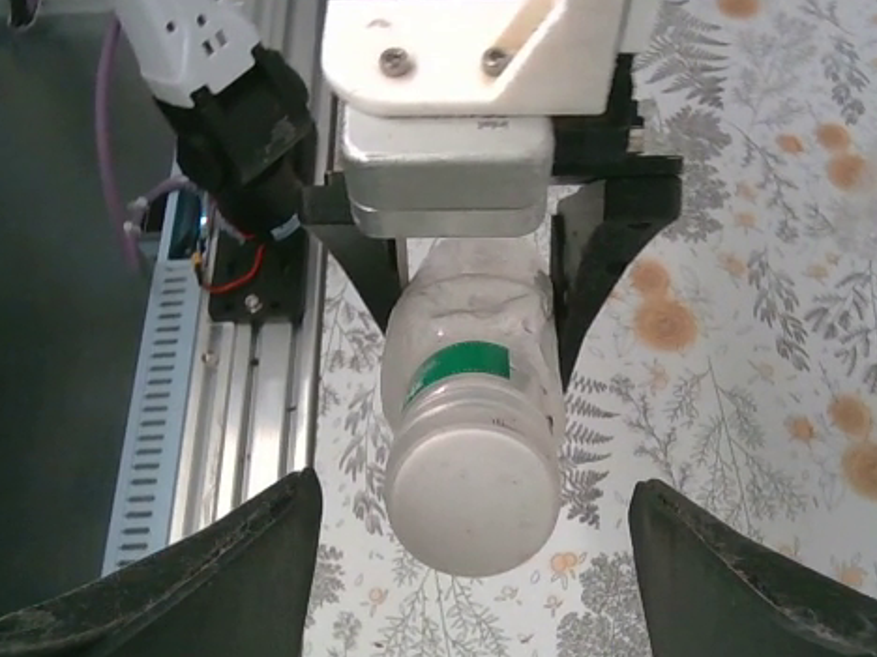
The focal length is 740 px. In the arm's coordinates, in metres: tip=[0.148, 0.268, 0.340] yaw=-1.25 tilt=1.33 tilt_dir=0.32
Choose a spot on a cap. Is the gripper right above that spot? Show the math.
Cap: pixel (476, 496)
Spot straight below the gripper: (475, 517)
Error right in the image ≈ 0.000 m
Error up in the image ≈ 0.004 m
Image right, in the arm's axes = (cos(yaw), sin(yaw)) = (cos(-1.25), sin(-1.25)) = (0.315, -0.949)
Image up, in the arm's axes = (-sin(yaw), cos(yaw)) = (0.949, 0.315)
Move = error right × image right + error up × image up = 0.000 × (0.315, -0.949) + 0.004 × (0.949, 0.315) = (0.004, 0.001) m
Target = tip + move = (0.148, 0.268) + (0.004, 0.001) = (0.152, 0.269) m
Distance to move = √(0.004² + 0.001²) = 0.004 m
Lined up (within 0.02 m)? 0.004 < 0.02, so yes
